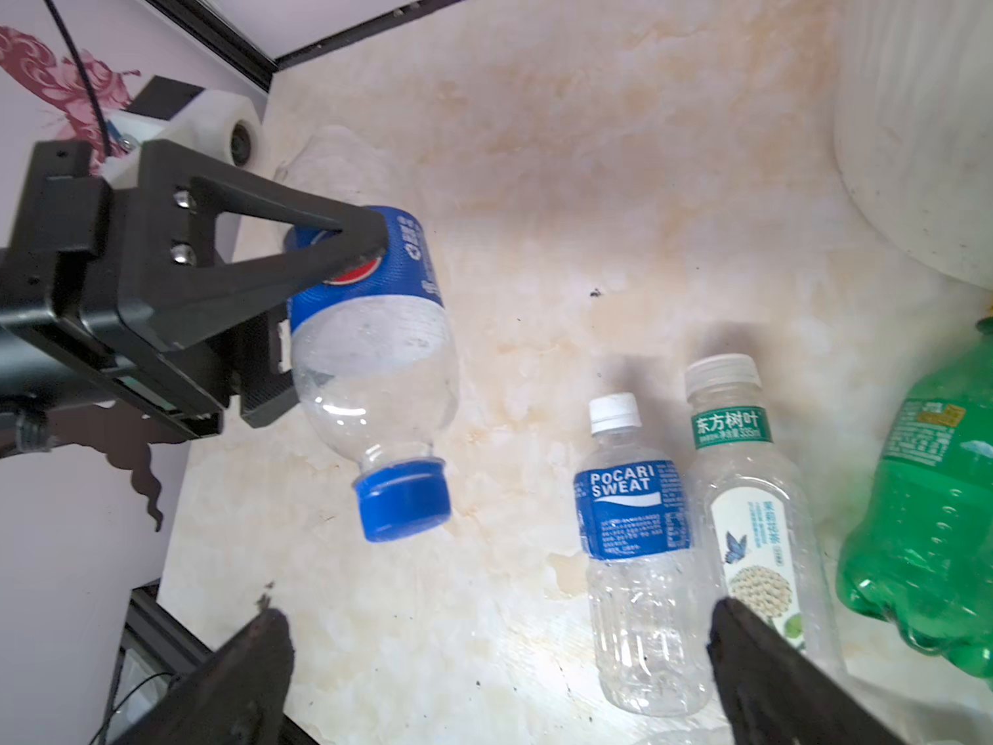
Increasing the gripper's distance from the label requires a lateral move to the left.
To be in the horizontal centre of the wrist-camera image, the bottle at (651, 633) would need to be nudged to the left.
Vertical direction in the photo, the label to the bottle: down.
